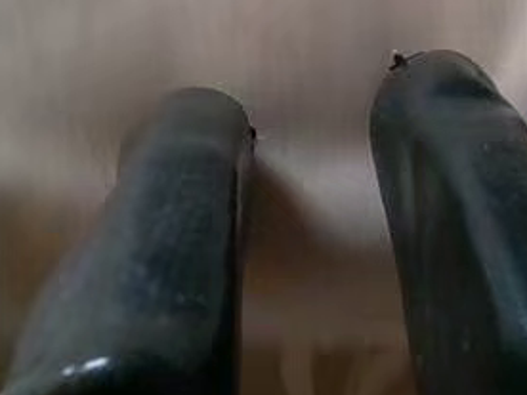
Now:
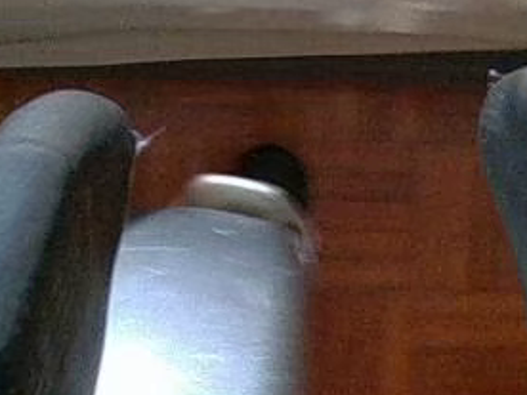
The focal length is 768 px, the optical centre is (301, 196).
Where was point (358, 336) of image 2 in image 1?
out of view
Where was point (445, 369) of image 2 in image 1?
out of view
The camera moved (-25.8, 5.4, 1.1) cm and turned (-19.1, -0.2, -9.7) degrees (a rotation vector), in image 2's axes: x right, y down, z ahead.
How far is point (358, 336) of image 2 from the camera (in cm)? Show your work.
Match in image 1: out of view, so can't triangulate
Estimated depth ~ 70.5 cm
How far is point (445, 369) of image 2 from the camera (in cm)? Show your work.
Match in image 1: out of view, so can't triangulate
Estimated depth ~ 70.7 cm
